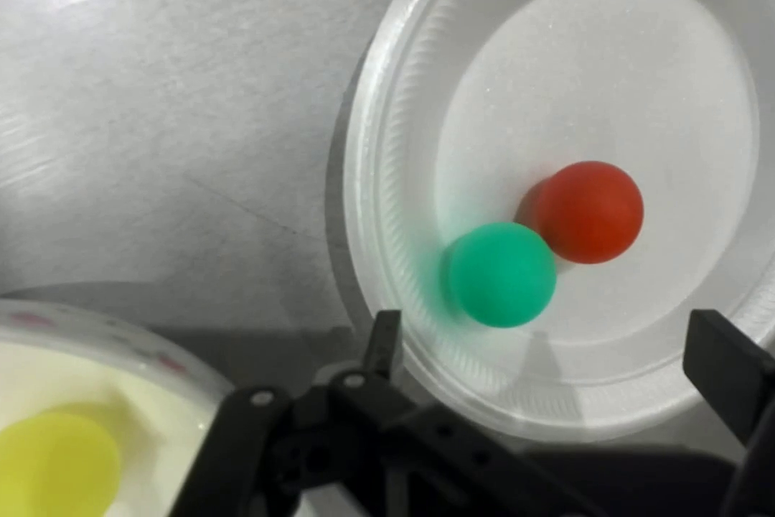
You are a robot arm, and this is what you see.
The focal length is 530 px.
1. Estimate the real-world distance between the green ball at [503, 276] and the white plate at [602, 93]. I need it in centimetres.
9 cm.
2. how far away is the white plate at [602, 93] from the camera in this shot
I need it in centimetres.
21 cm.
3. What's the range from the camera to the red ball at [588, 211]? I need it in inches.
8 in.
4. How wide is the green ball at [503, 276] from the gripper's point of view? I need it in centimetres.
5 cm.
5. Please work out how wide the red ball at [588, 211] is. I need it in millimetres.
41 mm.
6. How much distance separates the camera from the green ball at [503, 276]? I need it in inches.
8 in.
